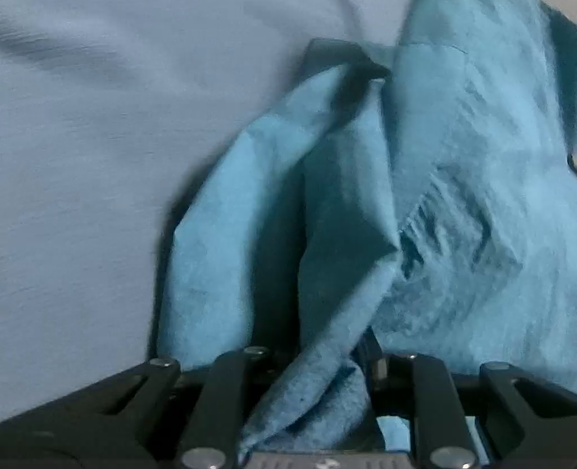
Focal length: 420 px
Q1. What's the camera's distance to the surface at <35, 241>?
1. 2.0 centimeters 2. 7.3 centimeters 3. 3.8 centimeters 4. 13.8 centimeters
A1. 4

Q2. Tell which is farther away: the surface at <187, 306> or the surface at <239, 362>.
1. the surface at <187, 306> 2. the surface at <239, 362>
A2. 1

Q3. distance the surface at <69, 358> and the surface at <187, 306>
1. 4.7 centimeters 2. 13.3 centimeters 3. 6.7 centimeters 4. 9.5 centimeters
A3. 1

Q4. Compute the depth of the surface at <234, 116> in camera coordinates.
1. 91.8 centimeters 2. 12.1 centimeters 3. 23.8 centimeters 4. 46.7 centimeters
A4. 3

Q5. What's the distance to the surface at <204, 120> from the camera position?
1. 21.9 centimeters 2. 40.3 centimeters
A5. 1

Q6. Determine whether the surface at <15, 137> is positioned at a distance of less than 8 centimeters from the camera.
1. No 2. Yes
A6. 1

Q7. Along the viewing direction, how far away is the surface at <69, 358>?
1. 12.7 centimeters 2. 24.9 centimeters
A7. 1

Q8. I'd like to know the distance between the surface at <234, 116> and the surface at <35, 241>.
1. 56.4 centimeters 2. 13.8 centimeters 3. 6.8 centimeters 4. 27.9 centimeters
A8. 2

